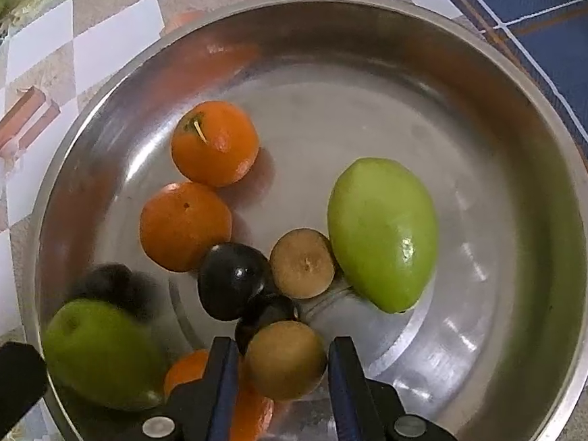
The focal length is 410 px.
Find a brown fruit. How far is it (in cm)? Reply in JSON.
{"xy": [301, 262], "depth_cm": 14.6}
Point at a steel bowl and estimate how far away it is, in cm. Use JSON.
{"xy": [339, 79], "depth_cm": 18.2}
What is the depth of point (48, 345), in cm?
13.5
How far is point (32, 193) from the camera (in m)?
0.214
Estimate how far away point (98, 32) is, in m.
0.236
